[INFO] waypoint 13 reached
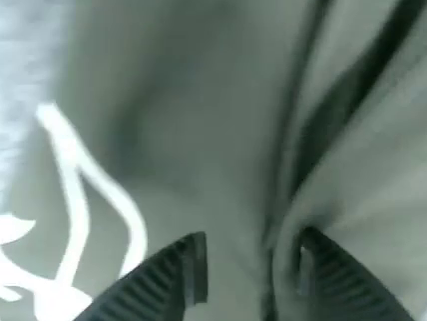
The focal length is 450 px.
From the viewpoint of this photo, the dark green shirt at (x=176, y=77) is 126 millimetres away.
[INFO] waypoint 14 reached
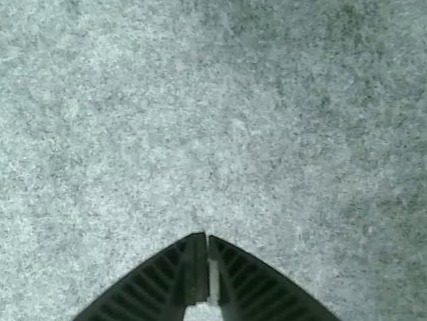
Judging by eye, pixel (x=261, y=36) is 172 millimetres from the camera.
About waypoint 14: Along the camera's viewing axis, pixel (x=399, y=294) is 222 millimetres out.
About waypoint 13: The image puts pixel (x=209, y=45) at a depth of 123 millimetres.
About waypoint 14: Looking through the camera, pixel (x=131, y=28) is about 169 millimetres away.
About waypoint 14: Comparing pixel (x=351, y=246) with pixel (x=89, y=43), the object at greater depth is pixel (x=351, y=246).
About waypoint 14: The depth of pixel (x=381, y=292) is 222 millimetres.
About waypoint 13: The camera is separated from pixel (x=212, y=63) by 124 millimetres.
